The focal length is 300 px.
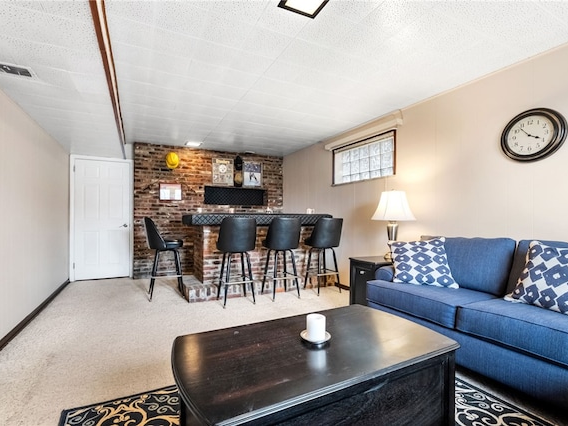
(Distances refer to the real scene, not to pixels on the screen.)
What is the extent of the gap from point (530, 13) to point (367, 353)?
2367mm

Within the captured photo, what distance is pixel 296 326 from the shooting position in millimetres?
1595

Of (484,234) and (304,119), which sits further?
(304,119)

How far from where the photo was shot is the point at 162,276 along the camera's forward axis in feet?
17.0

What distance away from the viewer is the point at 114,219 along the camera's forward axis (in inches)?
202

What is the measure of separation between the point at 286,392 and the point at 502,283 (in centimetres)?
220

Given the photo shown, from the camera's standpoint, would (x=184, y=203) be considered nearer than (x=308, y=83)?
No

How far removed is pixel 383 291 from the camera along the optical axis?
8.67 feet

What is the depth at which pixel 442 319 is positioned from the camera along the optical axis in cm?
216

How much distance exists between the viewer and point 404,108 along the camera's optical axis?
12.0 ft

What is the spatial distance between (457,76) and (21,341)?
14.8ft

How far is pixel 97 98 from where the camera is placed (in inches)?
105

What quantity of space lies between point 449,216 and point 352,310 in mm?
1919

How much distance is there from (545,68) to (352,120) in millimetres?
1990

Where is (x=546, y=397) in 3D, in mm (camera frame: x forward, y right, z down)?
(1653, 1382, 974)

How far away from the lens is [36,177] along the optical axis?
320 centimetres

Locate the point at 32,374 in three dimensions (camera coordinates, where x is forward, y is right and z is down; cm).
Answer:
(195, -169, 109)

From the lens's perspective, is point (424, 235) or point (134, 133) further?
point (134, 133)

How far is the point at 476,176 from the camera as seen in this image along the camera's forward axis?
9.72 feet

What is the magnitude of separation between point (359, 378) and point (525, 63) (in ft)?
9.71

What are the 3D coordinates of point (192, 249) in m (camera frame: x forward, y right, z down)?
(5.44, -1.68, 0.67)

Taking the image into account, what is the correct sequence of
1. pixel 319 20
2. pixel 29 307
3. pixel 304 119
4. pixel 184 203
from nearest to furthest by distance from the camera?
pixel 319 20 → pixel 29 307 → pixel 304 119 → pixel 184 203

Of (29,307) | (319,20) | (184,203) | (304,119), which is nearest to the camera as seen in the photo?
(319,20)
